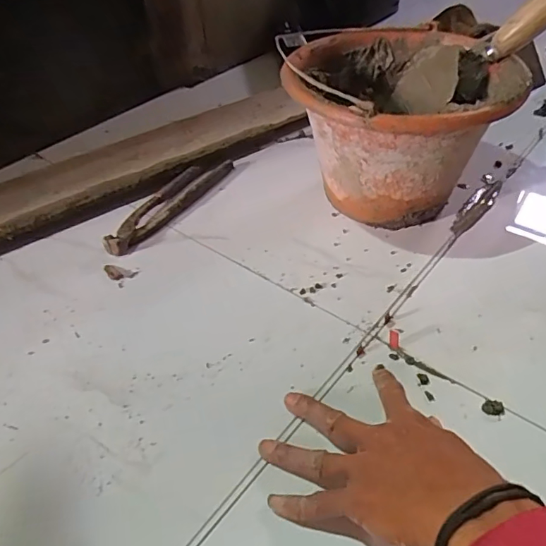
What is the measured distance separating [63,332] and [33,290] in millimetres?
78

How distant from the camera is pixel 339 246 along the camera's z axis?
0.563m

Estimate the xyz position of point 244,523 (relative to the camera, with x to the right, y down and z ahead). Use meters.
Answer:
(-0.020, 0.177, 0.345)

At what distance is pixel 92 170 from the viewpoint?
2.255 ft

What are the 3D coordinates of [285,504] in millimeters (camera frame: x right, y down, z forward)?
(9, 163, 345)

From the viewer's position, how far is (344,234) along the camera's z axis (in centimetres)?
58.1

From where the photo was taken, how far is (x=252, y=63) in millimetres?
993

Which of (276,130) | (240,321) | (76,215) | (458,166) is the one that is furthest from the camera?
(276,130)

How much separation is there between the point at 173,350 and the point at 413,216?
1.022ft

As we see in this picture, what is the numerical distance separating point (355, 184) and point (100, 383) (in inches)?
13.23

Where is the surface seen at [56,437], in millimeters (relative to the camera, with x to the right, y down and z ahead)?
(-177, 135, 400)

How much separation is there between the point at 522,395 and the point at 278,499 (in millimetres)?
222

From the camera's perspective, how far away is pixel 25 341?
47.8 cm

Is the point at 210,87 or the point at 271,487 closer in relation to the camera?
the point at 271,487

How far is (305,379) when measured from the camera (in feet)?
1.424

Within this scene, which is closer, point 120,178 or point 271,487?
point 271,487

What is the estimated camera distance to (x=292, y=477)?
0.366 meters

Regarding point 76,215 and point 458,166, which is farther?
point 76,215

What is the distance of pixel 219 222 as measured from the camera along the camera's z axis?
607 mm

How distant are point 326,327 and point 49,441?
26.1 cm

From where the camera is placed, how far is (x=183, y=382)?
0.437 meters

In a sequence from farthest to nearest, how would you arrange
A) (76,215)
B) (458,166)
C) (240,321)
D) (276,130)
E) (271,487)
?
(276,130), (76,215), (458,166), (240,321), (271,487)

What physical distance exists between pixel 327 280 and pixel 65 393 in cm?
27.8
